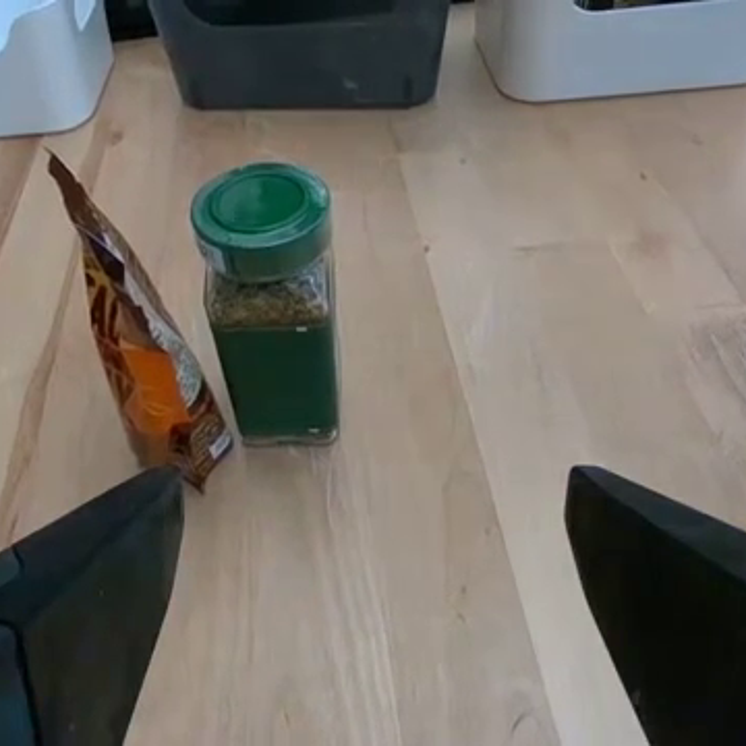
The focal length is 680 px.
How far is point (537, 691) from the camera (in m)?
0.213
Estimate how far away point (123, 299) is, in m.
0.197
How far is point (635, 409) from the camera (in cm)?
28.0
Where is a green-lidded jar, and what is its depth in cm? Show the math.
Pixel: (260, 214)
Edge pixels: (206, 308), (332, 301)
Size in pixels = sqrt((332 - 206)^2 + (308 - 301)^2) = 126 px
True size: about 4.2 cm
Depth = focal length * true size / size in pixels = 680 * 4.2 / 126 = 22.7 cm
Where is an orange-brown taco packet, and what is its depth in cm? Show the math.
Pixel: (173, 421)
Edge pixels: (50, 155), (202, 486)
Size in pixels = sqrt((202 - 50)^2 + (486 - 155)^2) = 364 px
True size: about 13.2 cm
Depth = focal length * true size / size in pixels = 680 * 13.2 / 364 = 24.7 cm
